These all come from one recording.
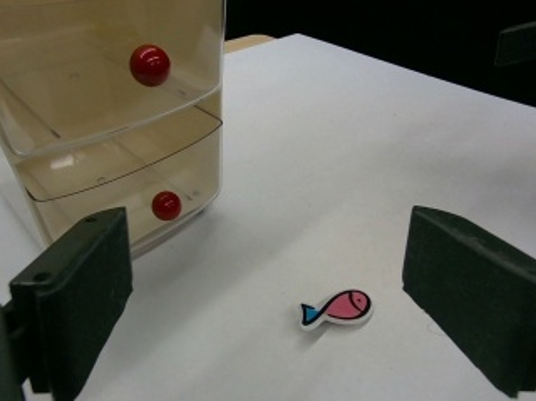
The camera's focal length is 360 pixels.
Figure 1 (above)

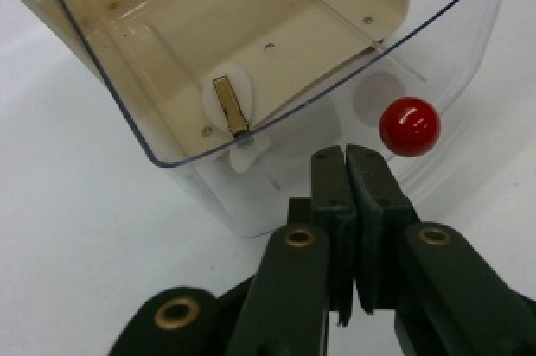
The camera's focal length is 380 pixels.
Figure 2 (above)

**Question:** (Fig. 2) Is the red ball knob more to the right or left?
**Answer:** Right

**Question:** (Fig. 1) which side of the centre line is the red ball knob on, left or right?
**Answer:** Left

